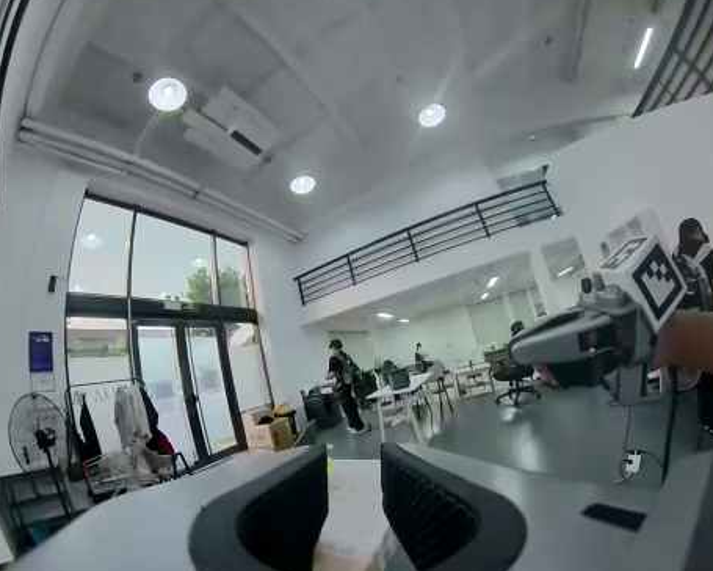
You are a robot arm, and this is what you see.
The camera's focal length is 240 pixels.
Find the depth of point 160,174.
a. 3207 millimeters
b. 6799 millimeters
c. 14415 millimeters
a.
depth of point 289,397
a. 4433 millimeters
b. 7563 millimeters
a.
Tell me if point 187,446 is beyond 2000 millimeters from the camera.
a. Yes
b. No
a.
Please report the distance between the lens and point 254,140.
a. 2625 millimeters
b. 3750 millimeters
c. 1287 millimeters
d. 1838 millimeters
b.
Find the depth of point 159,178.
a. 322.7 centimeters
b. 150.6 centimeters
a.
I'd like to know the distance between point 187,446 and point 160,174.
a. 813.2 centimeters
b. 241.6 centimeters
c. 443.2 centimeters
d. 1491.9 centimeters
c.
